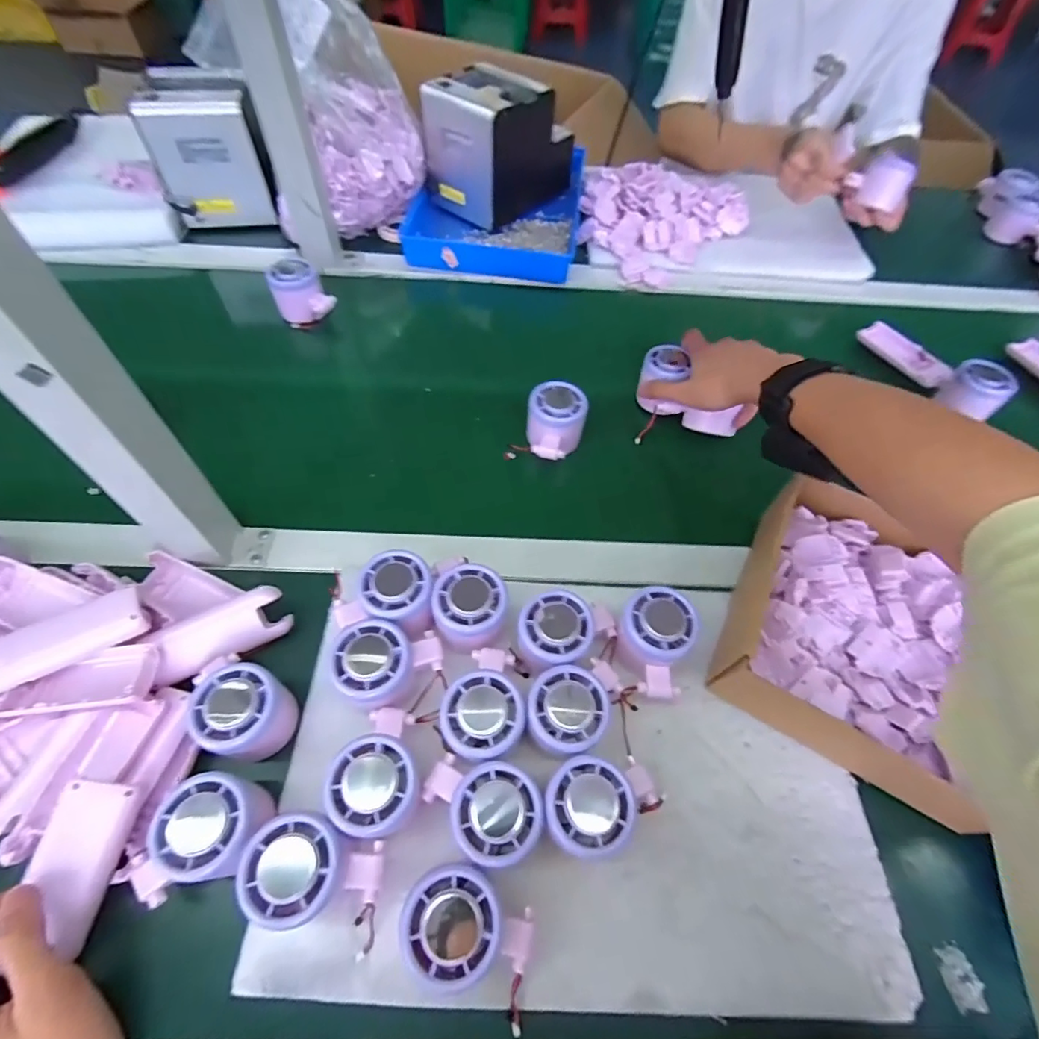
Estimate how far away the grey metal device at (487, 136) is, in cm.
71.8
